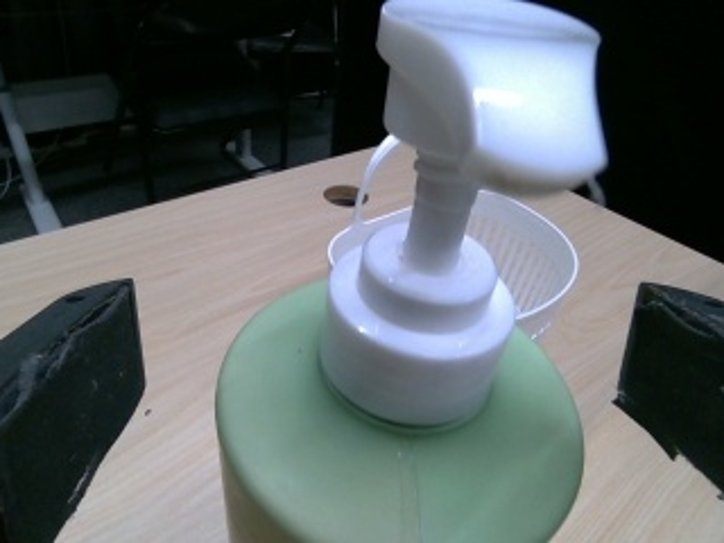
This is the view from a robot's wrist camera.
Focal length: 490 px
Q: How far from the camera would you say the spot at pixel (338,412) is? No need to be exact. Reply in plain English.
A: Looks like 0.10 m.
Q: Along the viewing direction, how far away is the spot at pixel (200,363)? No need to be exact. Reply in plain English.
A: It's 0.34 m away.
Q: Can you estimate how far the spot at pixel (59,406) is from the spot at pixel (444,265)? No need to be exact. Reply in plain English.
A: About 0.06 m, straight-line.
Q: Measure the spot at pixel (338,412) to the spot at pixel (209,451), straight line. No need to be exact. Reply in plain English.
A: Estimated: 0.22 m.
